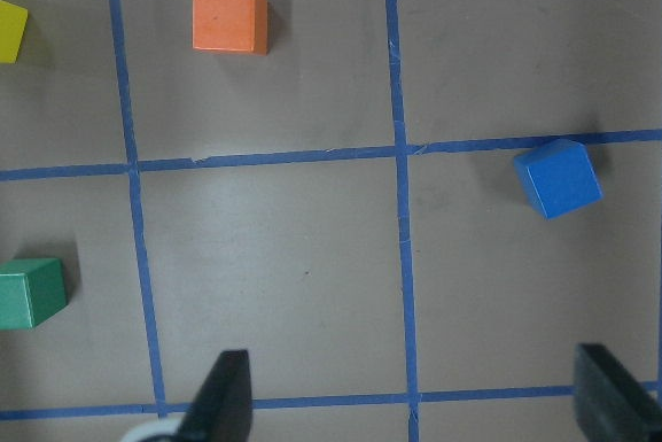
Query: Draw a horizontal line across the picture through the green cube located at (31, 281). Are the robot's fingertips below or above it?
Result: The robot's fingertips appear below the green cube located at (31, 281) in the picture.
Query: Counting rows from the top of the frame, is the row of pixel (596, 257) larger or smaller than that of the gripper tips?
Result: The row number is smaller for pixel (596, 257).
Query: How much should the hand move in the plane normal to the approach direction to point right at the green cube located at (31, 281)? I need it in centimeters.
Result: To line the gripper up with the green cube located at (31, 281) in its own frame, it should move 30.4 centimeters left and 7.4 centimeters down.
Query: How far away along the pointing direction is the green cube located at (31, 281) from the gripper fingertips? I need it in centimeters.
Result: The green cube located at (31, 281) lies ahead of the gripper tips, along the gripper axis, by 29.0 centimeters.
